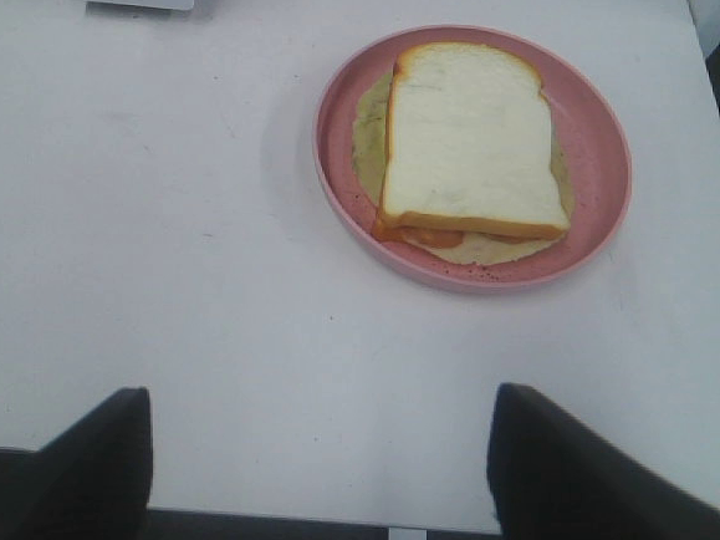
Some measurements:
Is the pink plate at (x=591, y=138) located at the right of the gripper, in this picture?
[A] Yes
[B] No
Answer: A
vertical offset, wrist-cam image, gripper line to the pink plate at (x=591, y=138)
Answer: Up by 3 millimeters.
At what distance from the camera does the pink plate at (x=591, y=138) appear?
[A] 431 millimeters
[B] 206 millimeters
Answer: A
